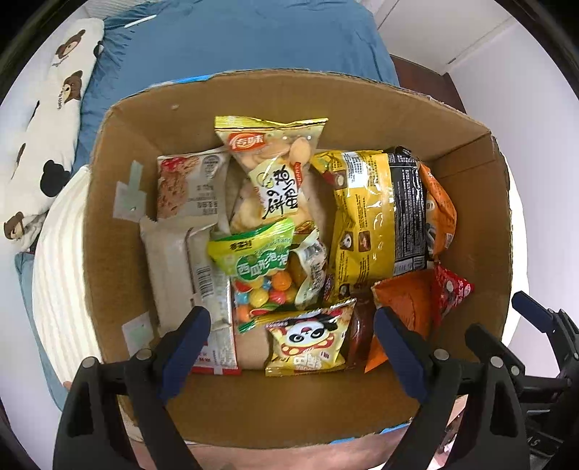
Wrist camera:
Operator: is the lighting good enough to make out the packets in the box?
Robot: Yes, the box is evenly lit and the individual packets are easy to make out.
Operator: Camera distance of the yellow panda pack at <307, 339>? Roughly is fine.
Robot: 176 millimeters
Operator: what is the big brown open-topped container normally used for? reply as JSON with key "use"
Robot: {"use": "storing or shipping items"}
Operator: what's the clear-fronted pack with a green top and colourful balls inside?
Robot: It looks like a bag of multicoloured round candies.
